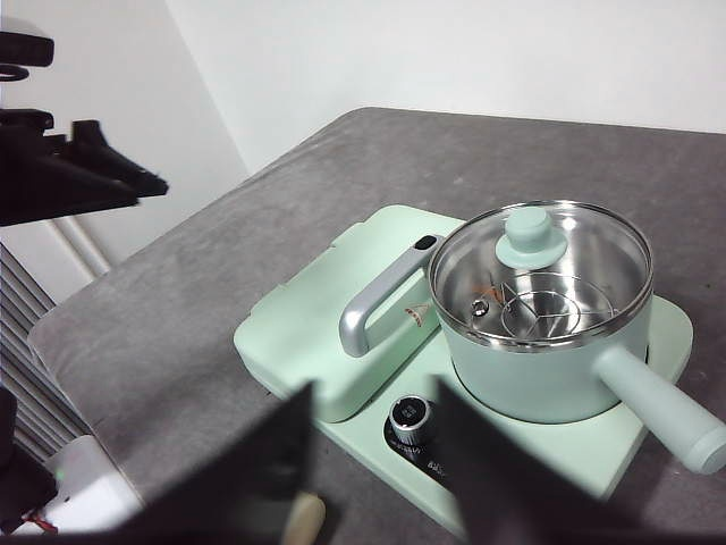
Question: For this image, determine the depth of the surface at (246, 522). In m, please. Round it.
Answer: 0.07 meters

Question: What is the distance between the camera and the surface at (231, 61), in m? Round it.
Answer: 1.39 meters

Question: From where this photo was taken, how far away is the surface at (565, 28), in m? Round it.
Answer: 0.73 meters

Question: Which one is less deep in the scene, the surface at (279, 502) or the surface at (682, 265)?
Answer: The surface at (279, 502)

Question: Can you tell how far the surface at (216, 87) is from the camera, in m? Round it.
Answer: 1.55 meters

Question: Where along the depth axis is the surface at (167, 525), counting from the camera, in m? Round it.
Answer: 0.07 meters

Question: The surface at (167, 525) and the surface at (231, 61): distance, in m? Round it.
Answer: 1.49 meters

